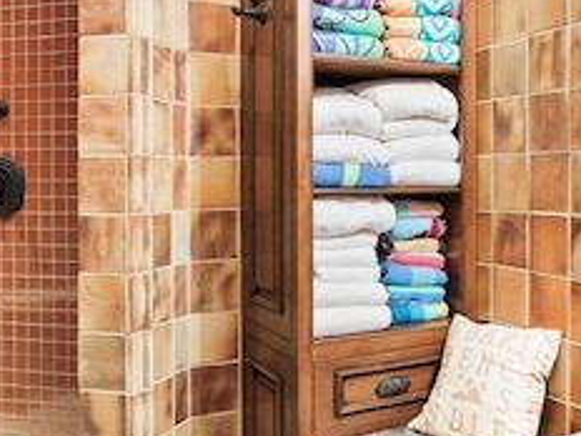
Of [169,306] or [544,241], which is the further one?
[169,306]

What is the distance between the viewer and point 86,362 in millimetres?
1967

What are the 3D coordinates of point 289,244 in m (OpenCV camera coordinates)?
(0.02, 0.07, 1.82)

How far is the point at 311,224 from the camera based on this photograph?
5.86 ft

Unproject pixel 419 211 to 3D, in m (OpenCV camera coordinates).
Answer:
(0.41, -0.02, 1.98)

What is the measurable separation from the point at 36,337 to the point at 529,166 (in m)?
1.69

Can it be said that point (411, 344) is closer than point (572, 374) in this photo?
No

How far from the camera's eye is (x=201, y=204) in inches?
84.7

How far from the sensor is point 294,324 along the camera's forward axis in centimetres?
180

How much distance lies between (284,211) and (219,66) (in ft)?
1.91

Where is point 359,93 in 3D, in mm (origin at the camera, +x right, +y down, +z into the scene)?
(218, -366, 1921)

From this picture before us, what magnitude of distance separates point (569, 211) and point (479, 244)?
392 mm

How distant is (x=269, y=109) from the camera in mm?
1927

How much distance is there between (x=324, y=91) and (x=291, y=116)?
0.18 meters

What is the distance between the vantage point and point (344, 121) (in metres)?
1.84

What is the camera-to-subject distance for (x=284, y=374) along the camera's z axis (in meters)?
1.88

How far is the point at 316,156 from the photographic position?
1.81 m

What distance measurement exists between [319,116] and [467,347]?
75 cm

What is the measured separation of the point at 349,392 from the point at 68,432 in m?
1.04

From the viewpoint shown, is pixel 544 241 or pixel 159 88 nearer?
pixel 544 241

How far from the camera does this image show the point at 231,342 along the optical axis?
2216 mm
